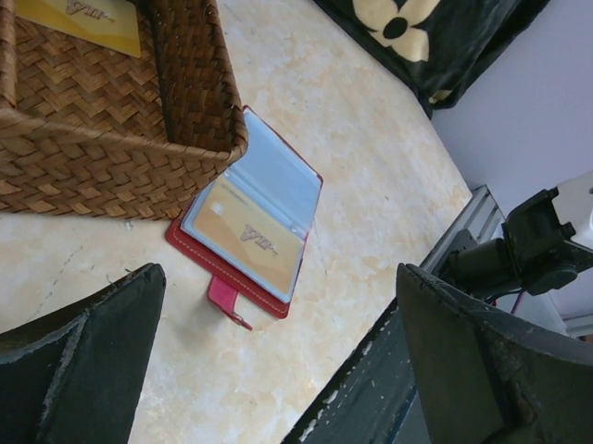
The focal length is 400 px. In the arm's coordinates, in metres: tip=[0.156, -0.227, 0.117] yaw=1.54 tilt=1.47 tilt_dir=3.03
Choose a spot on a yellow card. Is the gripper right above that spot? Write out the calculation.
Yellow card: pixel (99, 20)
Spot straight below the gripper: (155, 339)
Error right in the image ≈ -0.085 m
Error up in the image ≈ 0.208 m
Image right, in the arm's axes = (cos(yaw), sin(yaw)) = (cos(1.54), sin(1.54)) = (0.031, 1.000)
Image up, in the arm's axes = (-sin(yaw), cos(yaw)) = (-1.000, 0.031)
Move = error right × image right + error up × image up = -0.085 × (0.031, 1.000) + 0.208 × (-1.000, 0.031) = (-0.211, -0.079) m
Target = tip + move = (0.156, -0.227) + (-0.211, -0.079) = (-0.055, -0.306) m
Distance to move = √((-0.211)² + (-0.079)²) = 0.225 m
Lined up (within 0.02 m)? 0.225 ≥ 0.02, so no
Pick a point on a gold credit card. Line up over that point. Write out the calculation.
Gold credit card: pixel (233, 222)
Spot straight below the gripper: (155, 339)
Error right in the image ≈ 0.037 m
Error up in the image ≈ 0.088 m
Image right, in the arm's axes = (cos(yaw), sin(yaw)) = (cos(1.54), sin(1.54)) = (0.031, 1.000)
Image up, in the arm's axes = (-sin(yaw), cos(yaw)) = (-1.000, 0.031)
Move = error right × image right + error up × image up = 0.037 × (0.031, 1.000) + 0.088 × (-1.000, 0.031) = (-0.087, 0.040) m
Target = tip + move = (0.156, -0.227) + (-0.087, 0.040) = (0.069, -0.187) m
Distance to move = √((-0.087)² + 0.040²) = 0.096 m
Lined up already (within 0.02 m)? 0.096 ≥ 0.02, so no
